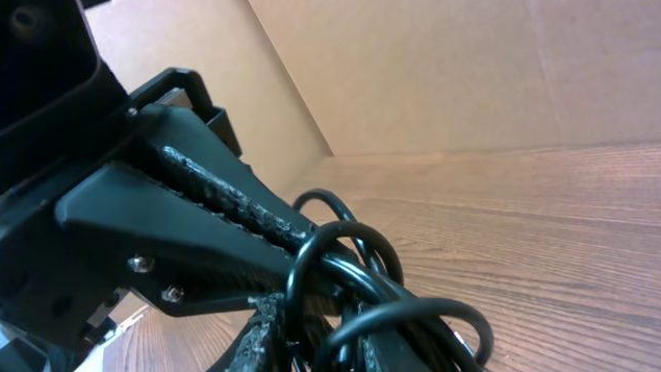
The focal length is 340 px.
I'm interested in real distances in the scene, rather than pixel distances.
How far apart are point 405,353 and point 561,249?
0.419 m

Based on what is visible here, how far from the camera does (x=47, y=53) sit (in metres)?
0.077

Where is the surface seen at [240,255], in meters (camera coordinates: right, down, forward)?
(-0.023, 0.018, 0.086)

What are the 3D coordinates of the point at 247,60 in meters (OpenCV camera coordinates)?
(-0.246, -0.368, 0.991)

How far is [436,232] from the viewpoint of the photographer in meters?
0.527

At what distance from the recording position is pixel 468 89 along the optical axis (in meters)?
0.596

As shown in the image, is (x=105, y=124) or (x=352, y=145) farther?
(x=352, y=145)

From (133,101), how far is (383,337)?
0.361 ft

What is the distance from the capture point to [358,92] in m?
0.812

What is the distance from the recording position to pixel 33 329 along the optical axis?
0.308 feet

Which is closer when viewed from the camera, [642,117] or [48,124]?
[48,124]

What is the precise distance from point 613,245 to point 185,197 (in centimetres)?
44.1

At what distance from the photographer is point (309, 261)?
0.280 feet

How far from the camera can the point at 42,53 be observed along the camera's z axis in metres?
0.076

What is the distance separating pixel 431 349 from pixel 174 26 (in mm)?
1041

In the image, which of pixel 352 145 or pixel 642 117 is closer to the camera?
pixel 642 117

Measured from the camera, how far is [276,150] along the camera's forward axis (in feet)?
3.432

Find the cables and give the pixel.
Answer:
[360,263]
